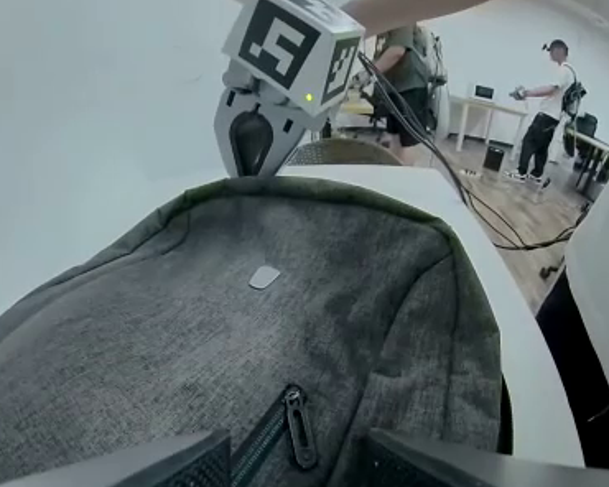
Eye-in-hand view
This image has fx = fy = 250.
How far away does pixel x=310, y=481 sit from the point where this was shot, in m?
0.073m
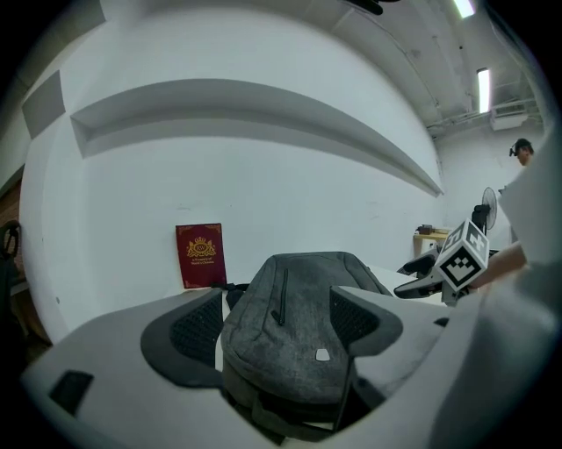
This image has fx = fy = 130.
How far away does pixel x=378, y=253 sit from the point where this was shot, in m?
0.856m
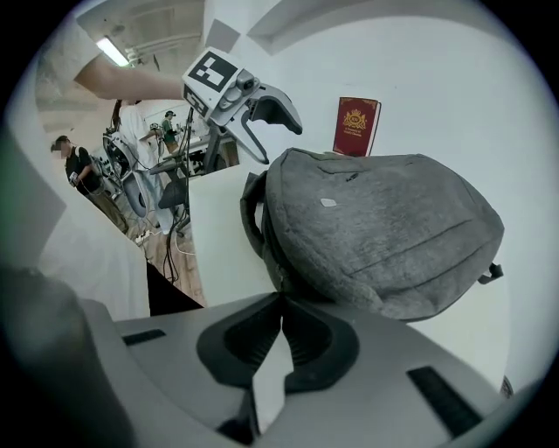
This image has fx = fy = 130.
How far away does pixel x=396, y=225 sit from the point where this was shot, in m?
0.122m
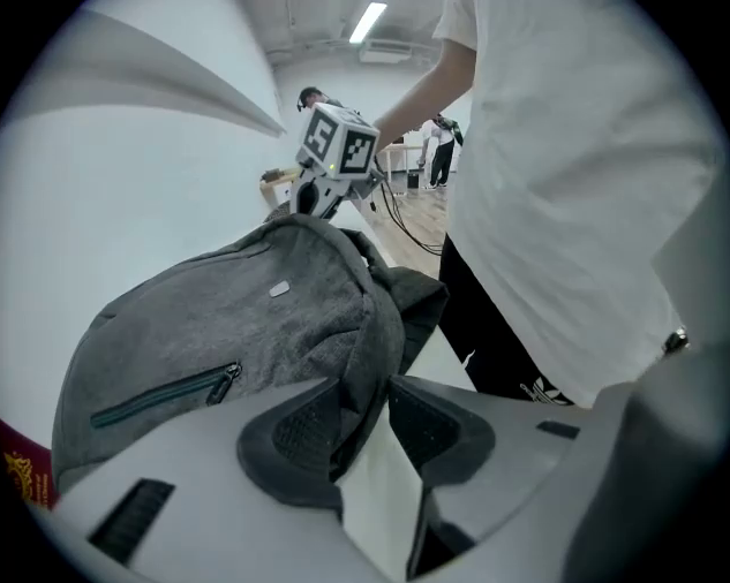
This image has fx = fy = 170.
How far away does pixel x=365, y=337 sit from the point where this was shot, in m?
0.117m
